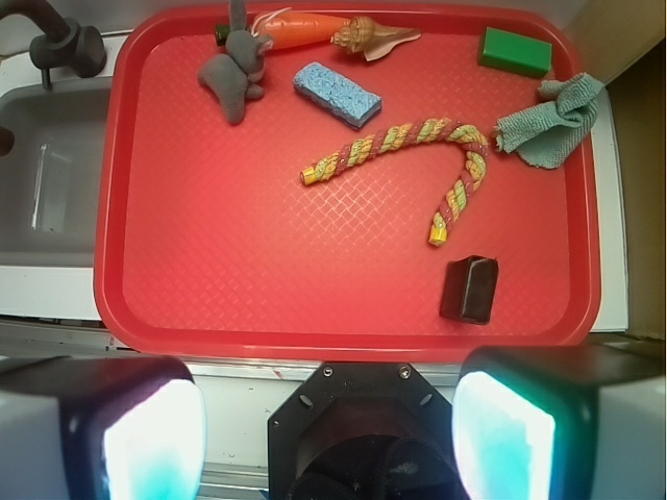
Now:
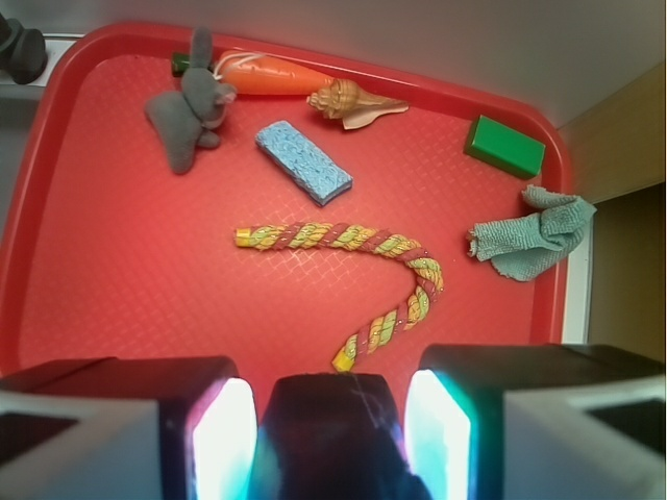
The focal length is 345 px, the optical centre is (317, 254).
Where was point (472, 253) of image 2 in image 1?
[500, 148]
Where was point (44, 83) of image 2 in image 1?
[110, 73]
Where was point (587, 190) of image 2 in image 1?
[595, 74]
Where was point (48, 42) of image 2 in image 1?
[105, 39]
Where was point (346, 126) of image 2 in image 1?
[368, 58]
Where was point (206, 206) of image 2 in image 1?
[261, 146]
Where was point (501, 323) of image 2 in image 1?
[538, 208]
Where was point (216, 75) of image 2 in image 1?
[253, 33]
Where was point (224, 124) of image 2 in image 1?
[265, 77]
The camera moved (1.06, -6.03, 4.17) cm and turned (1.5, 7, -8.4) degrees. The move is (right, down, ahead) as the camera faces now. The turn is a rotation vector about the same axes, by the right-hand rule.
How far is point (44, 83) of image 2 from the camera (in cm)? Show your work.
In image 1: (110, 73)
Lens distortion: too large to triangulate
Estimated depth: about 26.1 cm
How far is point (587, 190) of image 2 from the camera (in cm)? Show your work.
In image 1: (595, 74)
Lens distortion: too large to triangulate
Estimated depth: about 25.1 cm
